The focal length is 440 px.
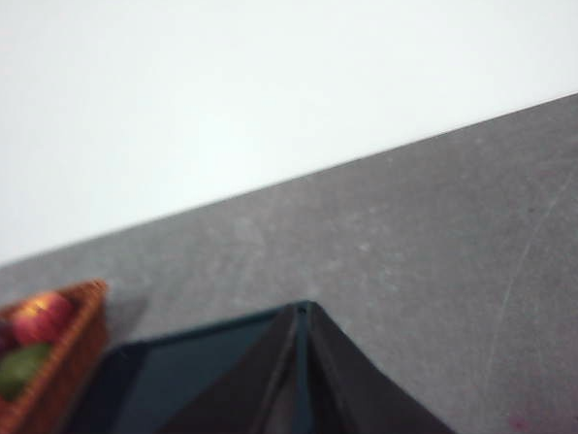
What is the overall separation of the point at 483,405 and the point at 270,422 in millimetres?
284

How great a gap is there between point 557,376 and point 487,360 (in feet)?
0.156

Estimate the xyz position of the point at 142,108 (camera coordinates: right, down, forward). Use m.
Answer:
(-0.253, -0.188, 0.762)

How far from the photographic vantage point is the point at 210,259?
0.638 meters

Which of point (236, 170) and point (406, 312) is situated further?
point (236, 170)

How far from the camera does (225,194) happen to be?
824 mm

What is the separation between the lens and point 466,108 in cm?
70.1

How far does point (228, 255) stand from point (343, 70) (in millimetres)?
344

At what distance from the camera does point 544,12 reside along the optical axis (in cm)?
62.3

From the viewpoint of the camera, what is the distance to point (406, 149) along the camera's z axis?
72.2cm

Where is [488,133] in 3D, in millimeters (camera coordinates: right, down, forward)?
(306, -128, 667)

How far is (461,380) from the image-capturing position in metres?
0.331

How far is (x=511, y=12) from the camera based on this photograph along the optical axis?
629 mm

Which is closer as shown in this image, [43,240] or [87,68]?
[87,68]

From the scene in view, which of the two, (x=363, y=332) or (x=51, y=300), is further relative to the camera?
(x=51, y=300)

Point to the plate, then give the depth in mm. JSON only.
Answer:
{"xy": [176, 375], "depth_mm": 447}

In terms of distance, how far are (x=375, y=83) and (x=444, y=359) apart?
0.478m

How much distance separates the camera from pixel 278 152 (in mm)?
772
